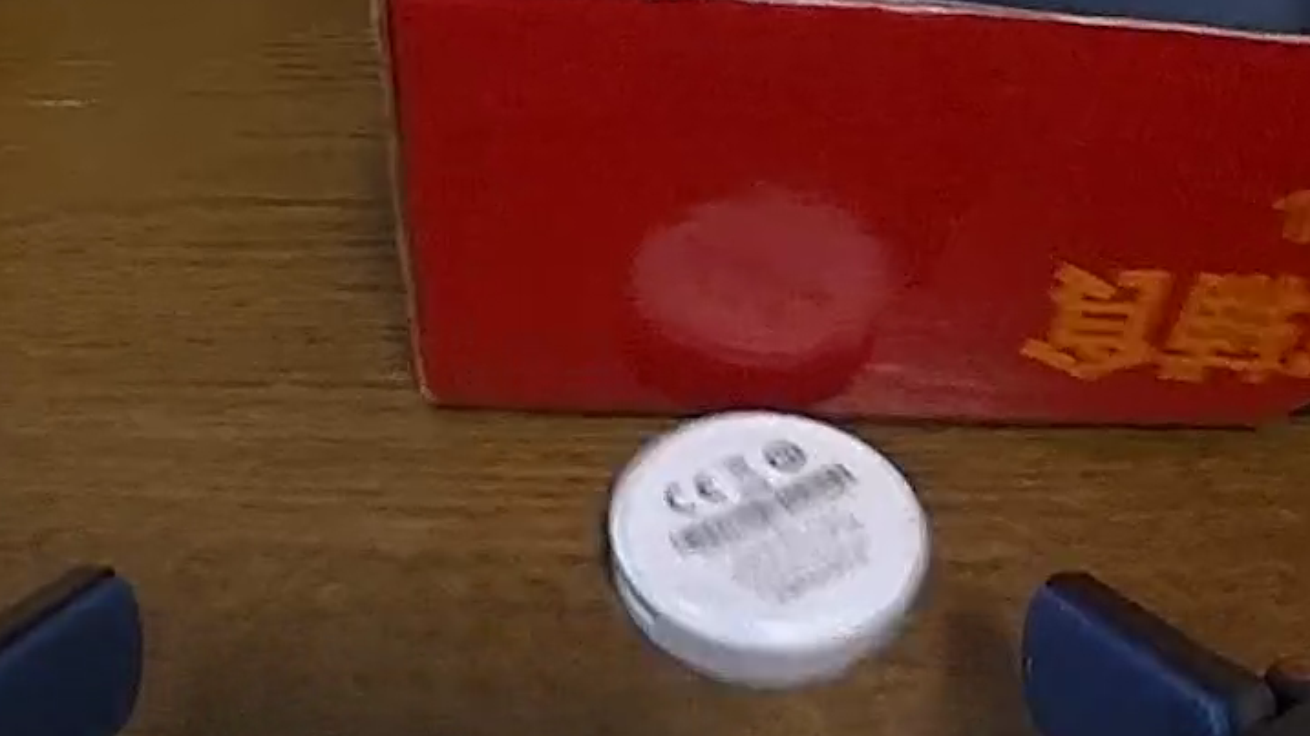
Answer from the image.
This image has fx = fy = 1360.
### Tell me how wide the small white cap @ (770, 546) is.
about 4.0 cm

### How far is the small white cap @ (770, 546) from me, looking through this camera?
about 16.6 cm

